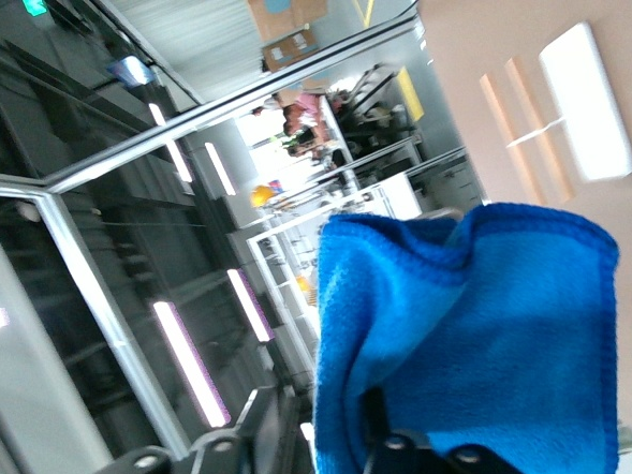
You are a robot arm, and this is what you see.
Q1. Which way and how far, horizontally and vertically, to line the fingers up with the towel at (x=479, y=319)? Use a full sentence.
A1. The planar move that aligns the end effector with the towel is 5.7 cm right and 4.1 cm up.

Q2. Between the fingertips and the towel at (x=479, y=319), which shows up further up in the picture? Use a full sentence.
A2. The towel at (x=479, y=319) is further up in the picture.

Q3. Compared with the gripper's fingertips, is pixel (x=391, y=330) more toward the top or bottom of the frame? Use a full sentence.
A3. Pixel (x=391, y=330) is nearer the top of the frame than the gripper's fingertips.

